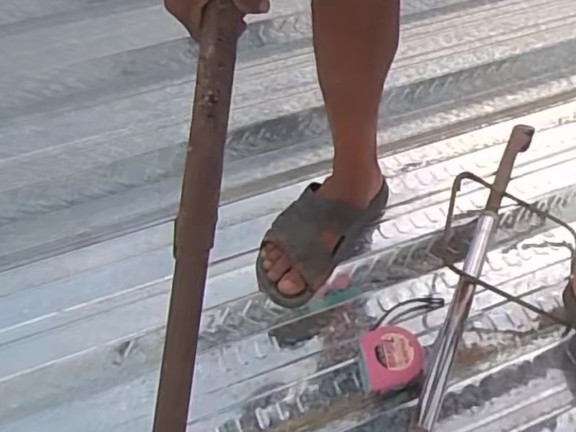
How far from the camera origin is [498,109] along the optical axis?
1091 millimetres

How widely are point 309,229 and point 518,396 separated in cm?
33.8

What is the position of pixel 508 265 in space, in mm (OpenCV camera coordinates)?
(336, 76, 850)

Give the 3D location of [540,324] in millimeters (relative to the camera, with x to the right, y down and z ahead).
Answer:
(358, 153, 791)

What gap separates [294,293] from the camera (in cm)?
77.2

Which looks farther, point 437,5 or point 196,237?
point 437,5

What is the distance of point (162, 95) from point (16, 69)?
31.8cm

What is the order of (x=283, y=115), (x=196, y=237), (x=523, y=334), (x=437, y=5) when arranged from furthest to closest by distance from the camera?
1. (x=437, y=5)
2. (x=283, y=115)
3. (x=523, y=334)
4. (x=196, y=237)

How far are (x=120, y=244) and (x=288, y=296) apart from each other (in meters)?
0.298

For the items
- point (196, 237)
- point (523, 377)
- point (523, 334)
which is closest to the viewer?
point (196, 237)

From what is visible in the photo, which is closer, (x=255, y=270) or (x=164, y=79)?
(x=255, y=270)

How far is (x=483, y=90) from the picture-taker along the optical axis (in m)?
1.126

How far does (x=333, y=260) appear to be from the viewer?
0.796 metres

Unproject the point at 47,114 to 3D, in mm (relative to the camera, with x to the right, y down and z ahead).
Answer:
(-473, -201, 1133)

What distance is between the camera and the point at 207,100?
0.478 meters

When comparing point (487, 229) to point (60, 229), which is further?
point (60, 229)

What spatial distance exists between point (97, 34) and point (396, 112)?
2.258 ft

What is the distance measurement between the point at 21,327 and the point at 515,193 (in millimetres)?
763

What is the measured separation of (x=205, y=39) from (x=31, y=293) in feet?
1.842

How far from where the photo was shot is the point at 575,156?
3.041 ft

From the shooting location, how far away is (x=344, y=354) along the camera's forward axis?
773 millimetres

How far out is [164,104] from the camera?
1.054 meters

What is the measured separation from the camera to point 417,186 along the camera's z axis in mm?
901
